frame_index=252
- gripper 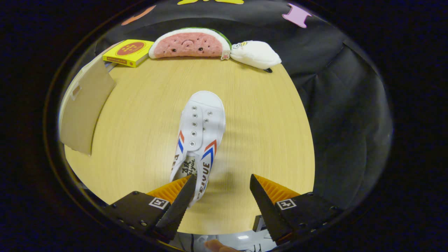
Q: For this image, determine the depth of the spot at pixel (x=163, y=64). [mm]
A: From the lens, the spot at pixel (x=163, y=64) is about 286 mm away.
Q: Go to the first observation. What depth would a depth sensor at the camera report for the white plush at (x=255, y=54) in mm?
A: The white plush at (x=255, y=54) sits 292 mm from the camera.
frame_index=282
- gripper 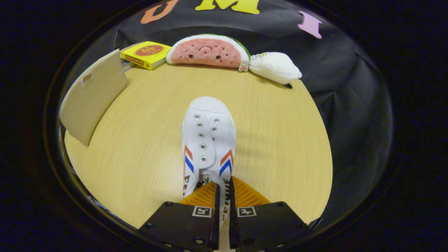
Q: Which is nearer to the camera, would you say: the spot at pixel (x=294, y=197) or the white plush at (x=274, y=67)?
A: Between the spot at pixel (x=294, y=197) and the white plush at (x=274, y=67), the lens is nearest to the spot at pixel (x=294, y=197).
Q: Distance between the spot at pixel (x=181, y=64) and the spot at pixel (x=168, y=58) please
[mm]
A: The real-world distance between the spot at pixel (x=181, y=64) and the spot at pixel (x=168, y=58) is approximately 63 mm.
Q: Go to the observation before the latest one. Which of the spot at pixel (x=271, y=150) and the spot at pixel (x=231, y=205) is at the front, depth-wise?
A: Checking the spot at pixel (x=271, y=150) against the spot at pixel (x=231, y=205), the one with less depth is the spot at pixel (x=231, y=205).
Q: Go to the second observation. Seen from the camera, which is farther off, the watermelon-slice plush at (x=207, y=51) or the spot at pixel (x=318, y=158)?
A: Given the watermelon-slice plush at (x=207, y=51) and the spot at pixel (x=318, y=158), the farther one from the lens is the watermelon-slice plush at (x=207, y=51).
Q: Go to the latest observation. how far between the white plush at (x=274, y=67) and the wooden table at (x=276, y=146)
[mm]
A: In the real scene, the white plush at (x=274, y=67) and the wooden table at (x=276, y=146) are separated by 283 mm, point to point.
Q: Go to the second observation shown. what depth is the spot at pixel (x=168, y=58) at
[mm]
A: The depth at the spot at pixel (x=168, y=58) is 275 mm.
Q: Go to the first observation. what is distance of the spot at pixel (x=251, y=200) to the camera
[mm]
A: Along the camera's viewing axis, the spot at pixel (x=251, y=200) is 183 mm out.
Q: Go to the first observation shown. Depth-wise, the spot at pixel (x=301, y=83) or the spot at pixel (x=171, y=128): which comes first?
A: In the depth comparison of the spot at pixel (x=301, y=83) and the spot at pixel (x=171, y=128), the closer one is the spot at pixel (x=171, y=128).
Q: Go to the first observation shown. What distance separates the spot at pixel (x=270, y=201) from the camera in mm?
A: Seen from the camera, the spot at pixel (x=270, y=201) lies at a depth of 76 mm.
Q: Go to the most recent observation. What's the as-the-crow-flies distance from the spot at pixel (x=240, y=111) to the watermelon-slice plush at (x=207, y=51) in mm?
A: Measured in 3D, the distance from the spot at pixel (x=240, y=111) to the watermelon-slice plush at (x=207, y=51) is 252 mm.
